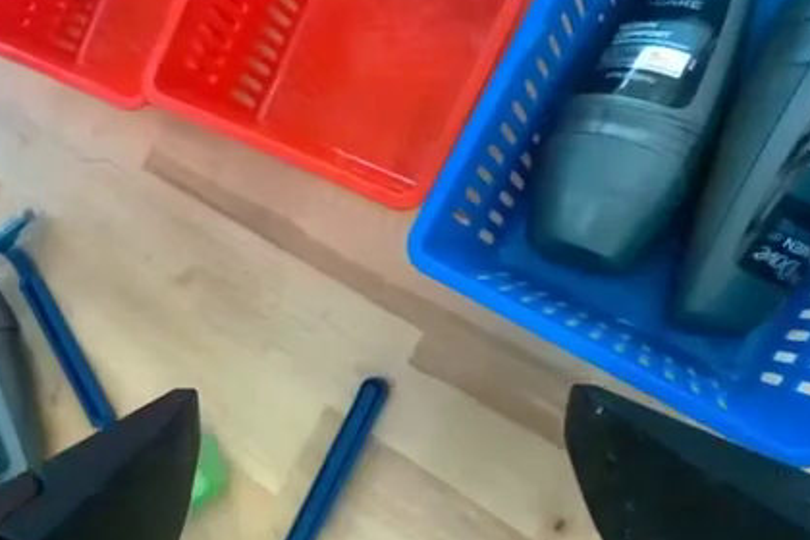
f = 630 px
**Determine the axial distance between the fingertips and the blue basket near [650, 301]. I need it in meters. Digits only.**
0.095

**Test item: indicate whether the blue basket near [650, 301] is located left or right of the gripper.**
right

